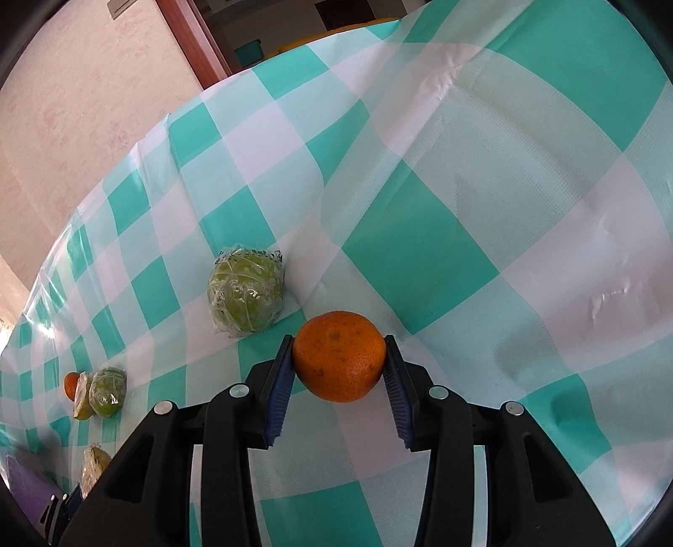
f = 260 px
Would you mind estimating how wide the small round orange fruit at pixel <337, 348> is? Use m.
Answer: about 0.038 m
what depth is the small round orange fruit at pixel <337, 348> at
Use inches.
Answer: about 3.9 in
